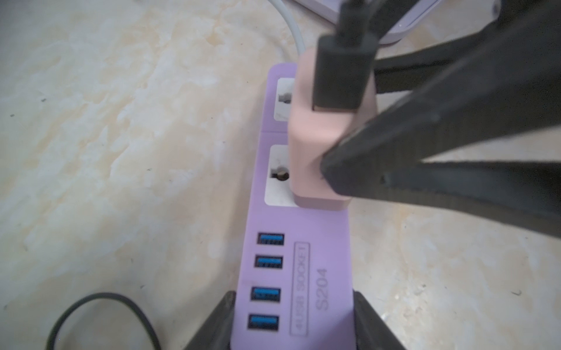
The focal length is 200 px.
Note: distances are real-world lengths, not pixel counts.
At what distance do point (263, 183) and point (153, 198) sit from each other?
76 mm

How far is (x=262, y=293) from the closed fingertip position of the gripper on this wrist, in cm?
2.4

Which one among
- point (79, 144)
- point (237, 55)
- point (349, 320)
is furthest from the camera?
point (237, 55)

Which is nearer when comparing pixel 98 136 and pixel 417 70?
pixel 417 70

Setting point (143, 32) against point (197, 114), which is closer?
point (197, 114)

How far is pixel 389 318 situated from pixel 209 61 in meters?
0.208

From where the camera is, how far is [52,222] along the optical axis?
0.113 meters

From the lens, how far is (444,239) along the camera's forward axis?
0.375 ft

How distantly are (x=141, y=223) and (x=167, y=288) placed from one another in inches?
1.52

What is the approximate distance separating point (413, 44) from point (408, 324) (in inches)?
8.17

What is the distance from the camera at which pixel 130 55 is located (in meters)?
0.167

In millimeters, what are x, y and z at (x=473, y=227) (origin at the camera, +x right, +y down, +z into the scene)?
(115, 28, 118)

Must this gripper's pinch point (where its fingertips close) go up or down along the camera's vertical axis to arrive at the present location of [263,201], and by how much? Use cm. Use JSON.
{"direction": "up", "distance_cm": 4.1}

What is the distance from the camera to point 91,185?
0.399ft

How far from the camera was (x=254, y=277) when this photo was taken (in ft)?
0.248

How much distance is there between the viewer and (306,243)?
7.9 cm

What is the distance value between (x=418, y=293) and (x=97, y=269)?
0.170m

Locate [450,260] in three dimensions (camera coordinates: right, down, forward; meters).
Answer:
(0.094, 0.043, 0.110)

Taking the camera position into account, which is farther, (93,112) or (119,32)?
(119,32)

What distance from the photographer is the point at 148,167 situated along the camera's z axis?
0.127 meters

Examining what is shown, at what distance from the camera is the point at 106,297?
0.098 meters

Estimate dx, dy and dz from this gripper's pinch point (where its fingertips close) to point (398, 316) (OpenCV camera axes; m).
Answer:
(0.058, 0.015, 0.003)

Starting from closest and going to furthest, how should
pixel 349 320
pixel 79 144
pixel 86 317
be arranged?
pixel 349 320, pixel 86 317, pixel 79 144

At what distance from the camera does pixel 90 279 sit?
102 mm

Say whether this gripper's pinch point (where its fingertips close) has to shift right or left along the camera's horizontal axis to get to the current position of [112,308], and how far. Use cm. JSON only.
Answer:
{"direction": "left", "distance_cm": 8.4}

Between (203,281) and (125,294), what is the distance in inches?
1.54

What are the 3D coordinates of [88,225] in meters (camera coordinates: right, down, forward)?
(-0.112, 0.025, 0.113)
